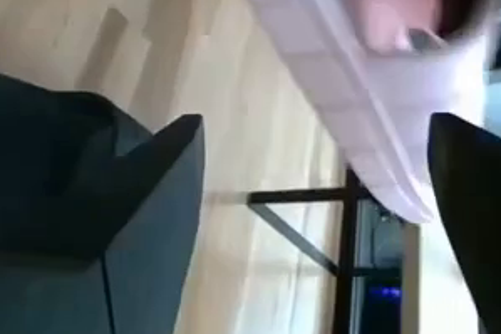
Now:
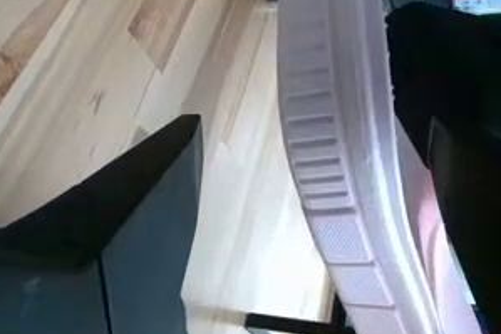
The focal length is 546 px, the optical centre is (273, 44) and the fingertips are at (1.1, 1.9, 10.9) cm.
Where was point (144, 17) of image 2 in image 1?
out of view
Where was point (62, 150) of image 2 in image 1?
[34, 16]
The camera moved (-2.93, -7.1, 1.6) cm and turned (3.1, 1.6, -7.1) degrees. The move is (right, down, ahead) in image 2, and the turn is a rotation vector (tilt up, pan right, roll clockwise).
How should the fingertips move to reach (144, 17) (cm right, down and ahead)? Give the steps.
In image 1: out of view, so can't triangulate
Depth ≈ 35.0 cm
Right of the camera = (x − centre x) × depth ÷ focal length = (144 − 273) × 35.0 ÷ 546 = -8.3 cm
Down from the camera = (y − centre y) × depth ÷ focal length = (17 − 44) × 35.0 ÷ 546 = -1.7 cm
Offset = (right, down, depth) − fingertips = (-8.3, -1.7, 35.0) − (1.1, 1.9, 10.9) = (-9.4, -3.6, 24.1) cm
Between the fingers? no
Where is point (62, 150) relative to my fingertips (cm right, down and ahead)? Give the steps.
In image 1: (34, 16)
Lens distortion: small
Corrected for the turn = (34, 16) rotated by (-3.1, -1.6, 7.1) degrees = (20, 15)
Parallax in y = 15 − 150 = -135 px
Pixels from centre = 15 − 44 = -29 px
Depth = (focal length × move down − pixels from centre × move ahead) ÷ parallax = (546 × (-7.1) − (-29) × 1.6) ÷ (-135) = (-3876.6 − (-46.4)) ÷ (-135) = -3830.2 ÷ (-135) = 28.4 cm
Right of the camera = (x − centre x) × depth ÷ focal length = (62 − 273) × 28.4 ÷ 546 = -11.0 cm
Down from the camera = (y − centre y) × depth ÷ focal length = (150 − 44) × 28.4 ÷ 546 = 5.5 cm
Offset = (right, down, depth) − fingertips = (-11.0, 5.5, 28.4) − (1.1, 1.9, 10.9) = (-12.1, 3.6, 17.5) cm
Between the fingers? no
